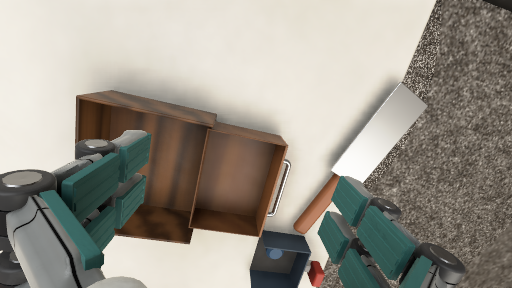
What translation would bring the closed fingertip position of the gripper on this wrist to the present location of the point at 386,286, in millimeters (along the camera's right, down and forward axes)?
(70, 38, -42)

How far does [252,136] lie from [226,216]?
165 mm

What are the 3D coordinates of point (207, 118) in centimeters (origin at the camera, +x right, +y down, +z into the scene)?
(-6.7, -3.5, 30.6)

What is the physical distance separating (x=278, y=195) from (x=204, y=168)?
0.132m

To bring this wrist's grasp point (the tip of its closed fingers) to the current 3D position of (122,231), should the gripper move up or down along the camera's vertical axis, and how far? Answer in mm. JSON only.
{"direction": "down", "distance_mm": 97}

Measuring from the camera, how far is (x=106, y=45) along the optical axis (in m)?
0.311

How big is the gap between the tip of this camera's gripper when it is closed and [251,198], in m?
0.268

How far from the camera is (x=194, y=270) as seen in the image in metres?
0.447

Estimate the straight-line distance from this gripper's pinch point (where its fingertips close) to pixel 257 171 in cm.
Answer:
24.4

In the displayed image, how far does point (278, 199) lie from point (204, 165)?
0.136 meters

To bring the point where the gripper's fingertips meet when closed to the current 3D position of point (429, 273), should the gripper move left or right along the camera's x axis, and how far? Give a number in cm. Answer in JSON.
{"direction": "right", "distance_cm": 6.7}

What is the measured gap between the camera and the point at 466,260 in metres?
1.555

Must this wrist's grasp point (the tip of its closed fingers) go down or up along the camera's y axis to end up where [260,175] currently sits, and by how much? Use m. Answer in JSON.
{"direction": "down", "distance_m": 0.027}

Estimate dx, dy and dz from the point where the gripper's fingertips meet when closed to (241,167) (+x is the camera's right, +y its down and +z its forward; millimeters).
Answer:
(-16, 12, 238)

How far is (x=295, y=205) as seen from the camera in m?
0.425

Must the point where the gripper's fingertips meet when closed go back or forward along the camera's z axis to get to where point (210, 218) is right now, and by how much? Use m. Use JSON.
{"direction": "forward", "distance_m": 0.234}

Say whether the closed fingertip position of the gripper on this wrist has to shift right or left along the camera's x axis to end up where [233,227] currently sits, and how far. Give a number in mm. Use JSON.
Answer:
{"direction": "left", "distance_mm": 29}

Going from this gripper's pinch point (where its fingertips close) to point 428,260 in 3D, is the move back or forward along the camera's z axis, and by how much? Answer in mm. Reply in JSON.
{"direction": "back", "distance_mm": 64}

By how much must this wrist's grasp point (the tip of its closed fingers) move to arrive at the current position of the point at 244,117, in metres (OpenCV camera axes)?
(-0.010, -0.072, 0.217)

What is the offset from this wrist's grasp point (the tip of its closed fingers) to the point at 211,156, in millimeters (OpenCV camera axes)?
(-66, -8, 226)
